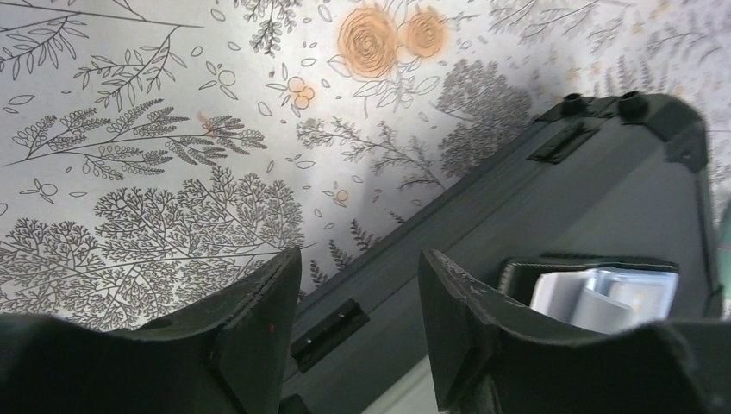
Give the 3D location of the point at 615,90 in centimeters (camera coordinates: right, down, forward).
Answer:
(22.6, -10.9, 33.3)

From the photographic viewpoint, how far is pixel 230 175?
20.4 cm

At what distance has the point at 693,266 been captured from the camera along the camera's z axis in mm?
259

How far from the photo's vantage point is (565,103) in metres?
0.268

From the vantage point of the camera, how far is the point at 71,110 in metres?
0.166

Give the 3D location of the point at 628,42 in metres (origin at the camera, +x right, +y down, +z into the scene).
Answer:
(0.231, -0.149, 0.324)

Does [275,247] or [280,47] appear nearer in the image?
[280,47]

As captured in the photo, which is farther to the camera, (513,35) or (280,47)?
(513,35)

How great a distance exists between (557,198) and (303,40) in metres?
0.163

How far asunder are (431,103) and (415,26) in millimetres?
49

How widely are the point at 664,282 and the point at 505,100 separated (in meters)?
0.158

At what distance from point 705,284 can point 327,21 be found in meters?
0.324

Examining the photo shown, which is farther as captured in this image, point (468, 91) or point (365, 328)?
point (468, 91)

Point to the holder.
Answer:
(603, 289)

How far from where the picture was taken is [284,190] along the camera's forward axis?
219 millimetres

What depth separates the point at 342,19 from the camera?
20.9 centimetres

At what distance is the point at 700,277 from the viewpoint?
0.267 metres

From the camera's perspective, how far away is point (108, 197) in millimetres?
181
